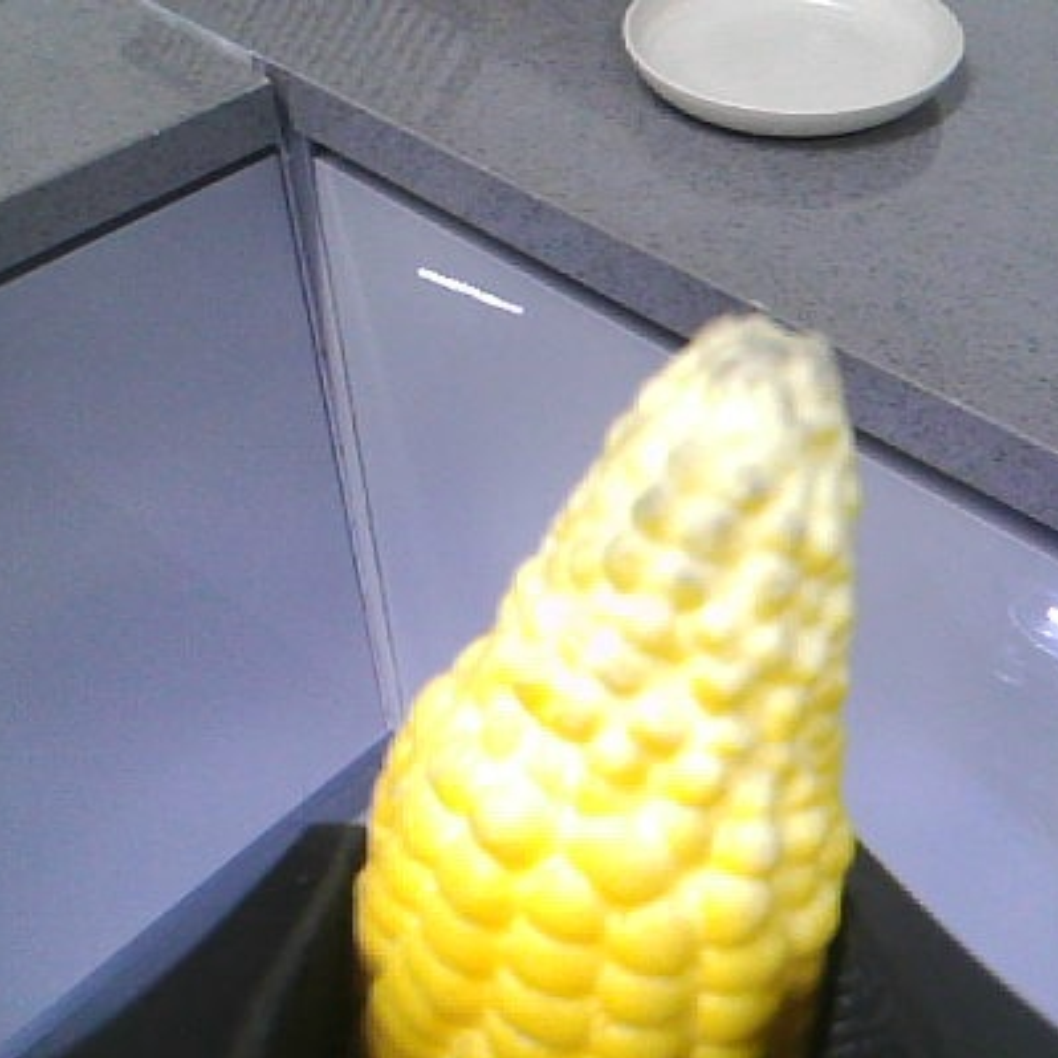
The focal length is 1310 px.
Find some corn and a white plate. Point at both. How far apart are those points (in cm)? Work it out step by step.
Corn: pixel (597, 894), depth ≈ 9.1 cm
White plate: pixel (780, 67), depth ≈ 79.7 cm
Offset in the image plane ≈ 35.7 cm
Depth offset = 79.7 − 9.1 = 70.6 cm
Total distance = √(offset in the image plane² + depth offset²) = √(35.7² + 70.6²) = 79.1 cm
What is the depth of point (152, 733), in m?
1.092
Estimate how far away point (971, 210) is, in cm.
70.0
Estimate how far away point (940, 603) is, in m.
0.683
